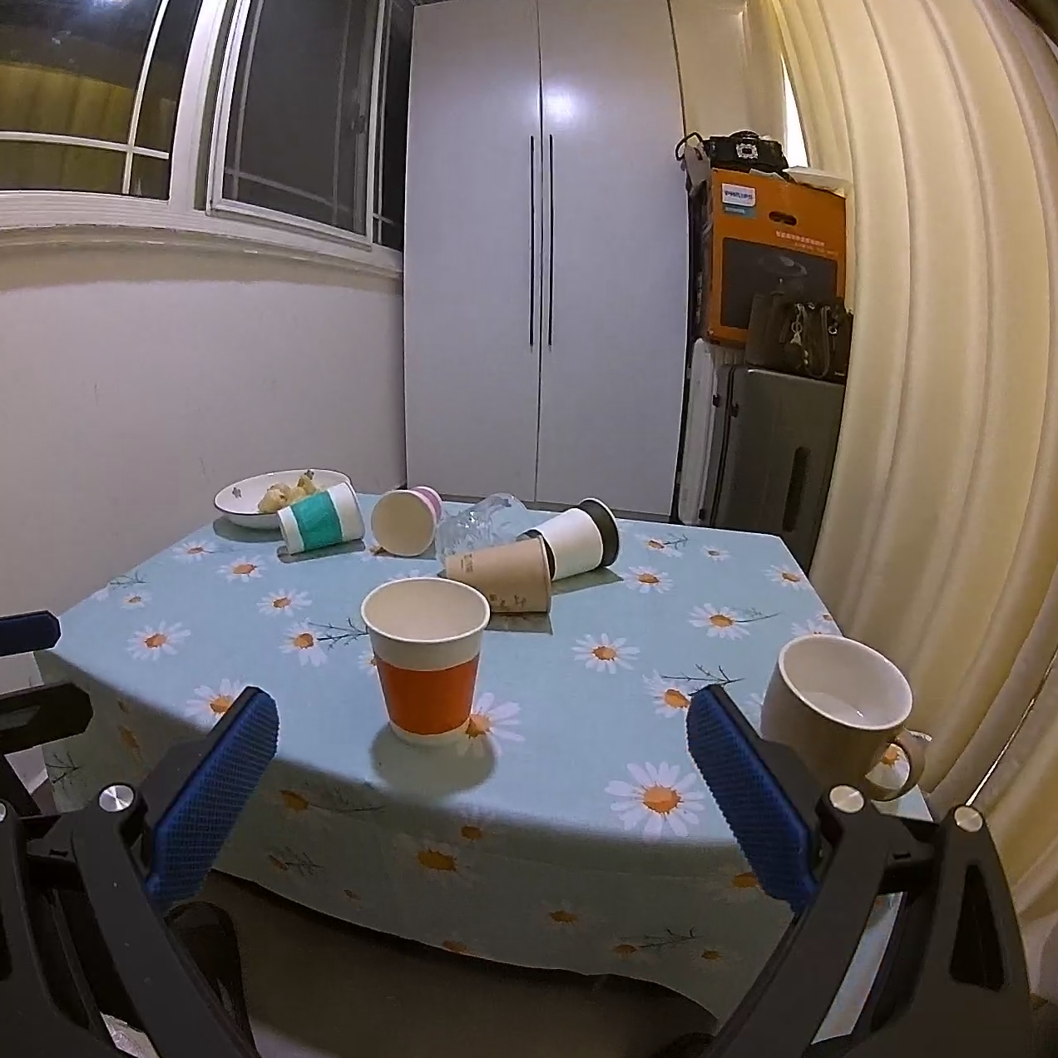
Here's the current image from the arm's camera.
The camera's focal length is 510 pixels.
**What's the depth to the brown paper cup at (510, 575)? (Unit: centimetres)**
43.2cm from the camera.

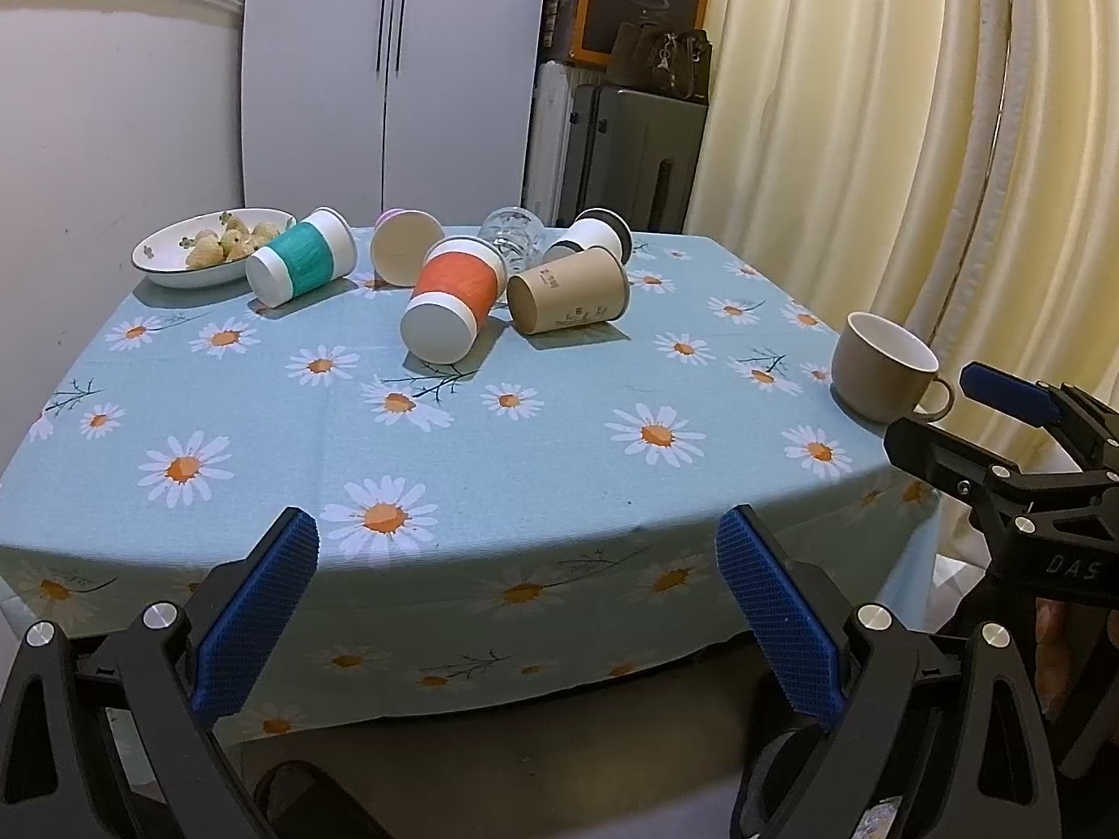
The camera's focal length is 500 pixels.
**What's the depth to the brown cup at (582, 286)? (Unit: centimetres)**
40.4cm from the camera.

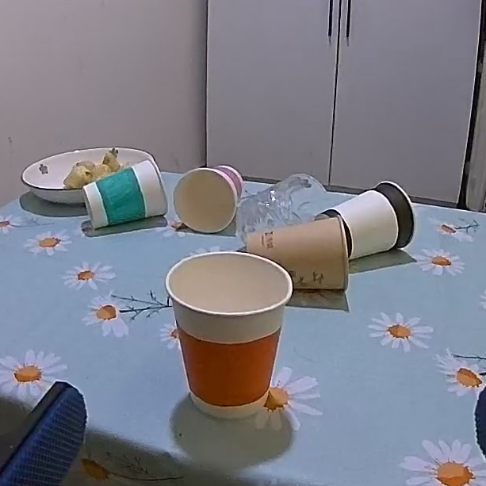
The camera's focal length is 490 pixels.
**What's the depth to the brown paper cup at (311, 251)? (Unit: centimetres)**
42.4cm from the camera.

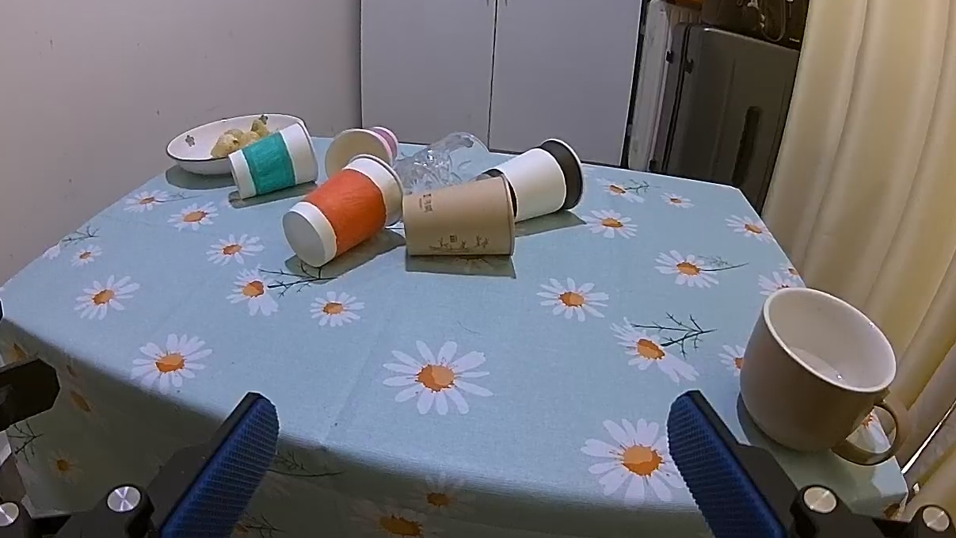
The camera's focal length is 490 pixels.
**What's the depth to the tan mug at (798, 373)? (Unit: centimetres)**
21.1cm from the camera.

